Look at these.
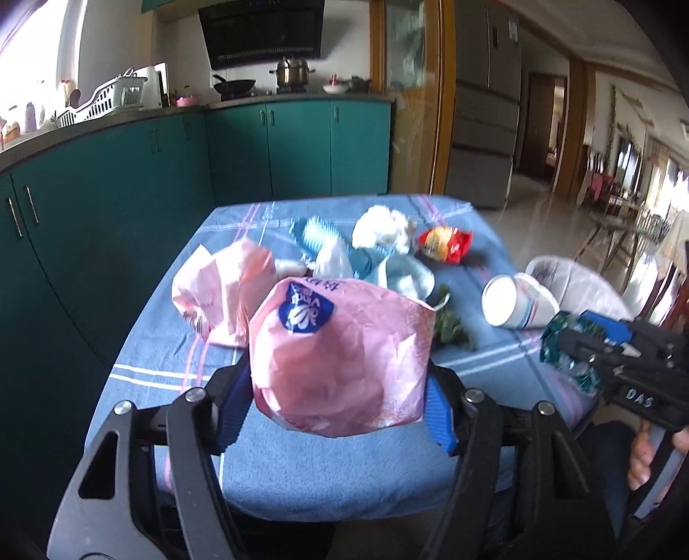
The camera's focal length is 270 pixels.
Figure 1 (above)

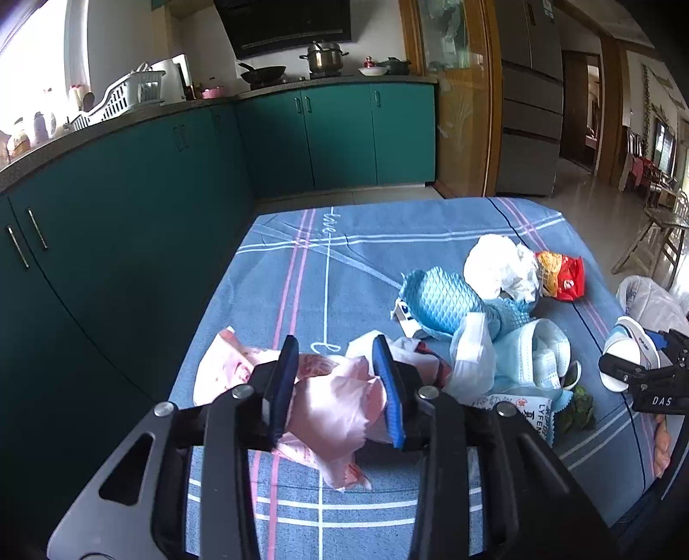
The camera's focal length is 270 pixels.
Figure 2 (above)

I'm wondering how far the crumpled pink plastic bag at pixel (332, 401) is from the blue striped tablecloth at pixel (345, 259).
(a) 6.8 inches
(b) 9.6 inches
b
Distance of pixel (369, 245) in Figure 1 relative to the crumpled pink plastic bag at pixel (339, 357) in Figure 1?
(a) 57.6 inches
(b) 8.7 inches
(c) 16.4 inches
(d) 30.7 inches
b
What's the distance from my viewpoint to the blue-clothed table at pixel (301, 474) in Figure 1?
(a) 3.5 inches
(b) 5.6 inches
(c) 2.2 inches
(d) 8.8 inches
b
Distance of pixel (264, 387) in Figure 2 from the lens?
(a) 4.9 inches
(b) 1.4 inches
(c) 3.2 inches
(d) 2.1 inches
c
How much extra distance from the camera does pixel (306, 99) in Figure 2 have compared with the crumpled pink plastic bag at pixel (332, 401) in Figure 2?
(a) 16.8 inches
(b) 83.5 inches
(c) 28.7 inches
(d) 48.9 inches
d
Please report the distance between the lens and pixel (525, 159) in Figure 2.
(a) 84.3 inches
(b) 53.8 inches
b
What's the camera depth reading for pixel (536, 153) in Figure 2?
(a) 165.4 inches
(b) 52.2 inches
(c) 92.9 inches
b
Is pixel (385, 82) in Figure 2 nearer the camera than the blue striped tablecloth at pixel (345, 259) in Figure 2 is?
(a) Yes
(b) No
b
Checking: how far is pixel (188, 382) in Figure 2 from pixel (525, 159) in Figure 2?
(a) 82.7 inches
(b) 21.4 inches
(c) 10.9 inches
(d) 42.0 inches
a
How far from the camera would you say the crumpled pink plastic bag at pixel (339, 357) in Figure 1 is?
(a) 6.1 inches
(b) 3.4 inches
b
